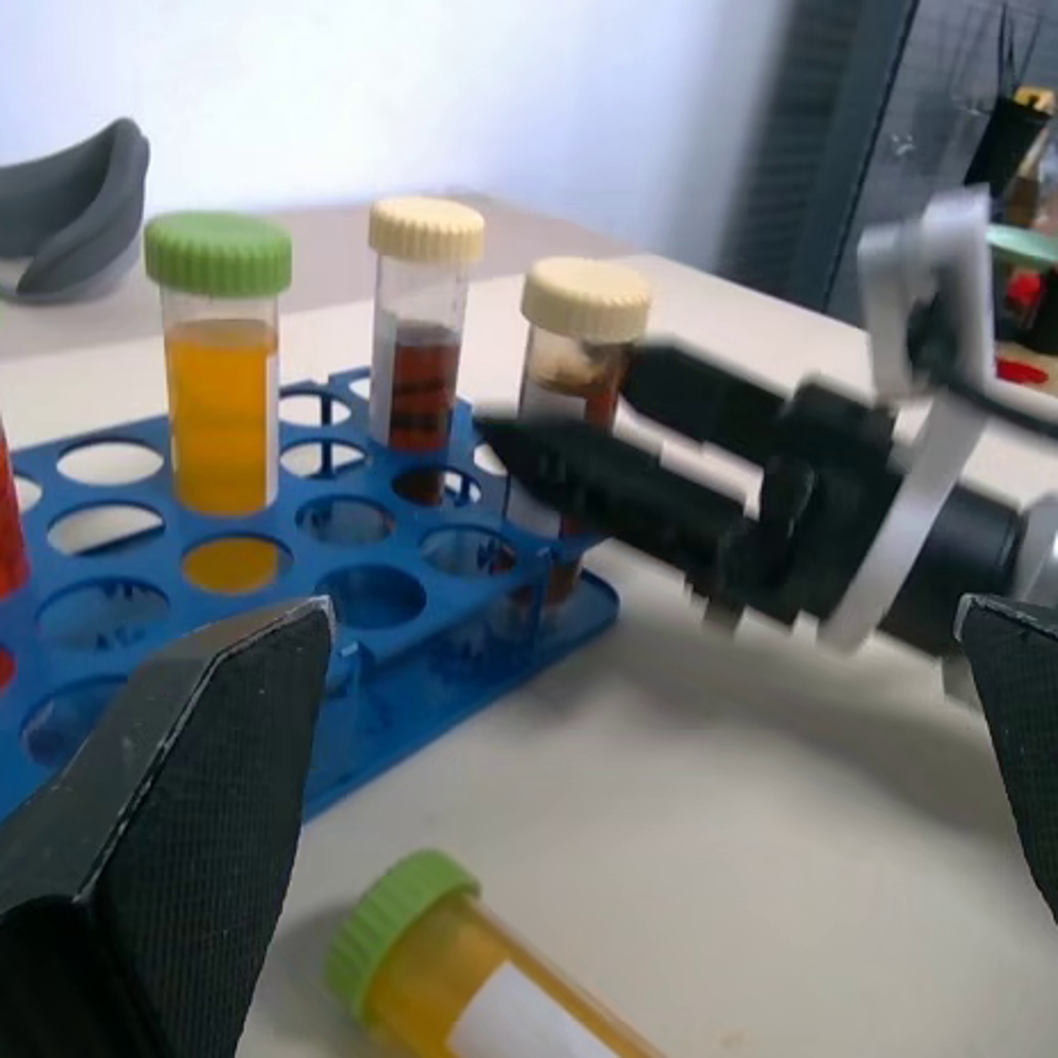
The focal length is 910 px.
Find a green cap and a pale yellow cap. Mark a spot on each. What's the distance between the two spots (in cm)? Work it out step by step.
Green cap: at (197, 251), depth ≈ 21.0 cm
Pale yellow cap: at (578, 297), depth ≈ 22.9 cm
Difference in the image plane ≈ 8.9 cm
Depth difference = 22.9 - 21.0 = 1.9 cm
Distance = sqrt(difference in the image plane^2 + depth difference^2) = sqrt(8.9^2 + 1.9^2) = 9.1 cm
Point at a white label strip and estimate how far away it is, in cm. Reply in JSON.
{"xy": [516, 1038], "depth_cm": 16.0}
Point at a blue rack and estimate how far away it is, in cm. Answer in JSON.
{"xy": [436, 587], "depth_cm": 23.7}
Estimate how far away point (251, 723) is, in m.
0.078
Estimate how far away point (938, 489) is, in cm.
21.9
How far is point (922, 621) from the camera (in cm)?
24.0
